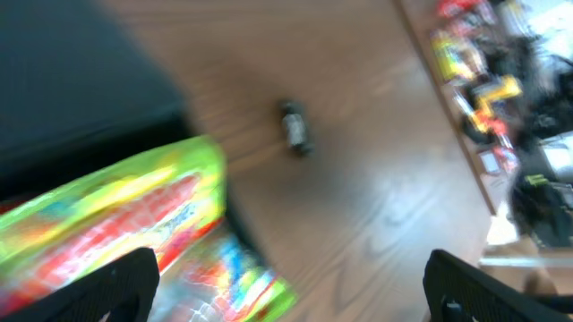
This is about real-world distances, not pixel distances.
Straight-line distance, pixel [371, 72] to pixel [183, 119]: 435 millimeters.
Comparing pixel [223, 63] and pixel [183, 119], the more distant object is pixel [223, 63].
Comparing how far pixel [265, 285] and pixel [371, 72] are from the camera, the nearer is pixel [265, 285].
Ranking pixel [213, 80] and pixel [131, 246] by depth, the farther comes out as pixel [213, 80].
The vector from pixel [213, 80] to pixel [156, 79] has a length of 121 millimeters.
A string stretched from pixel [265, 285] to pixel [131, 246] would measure 103 millimeters.
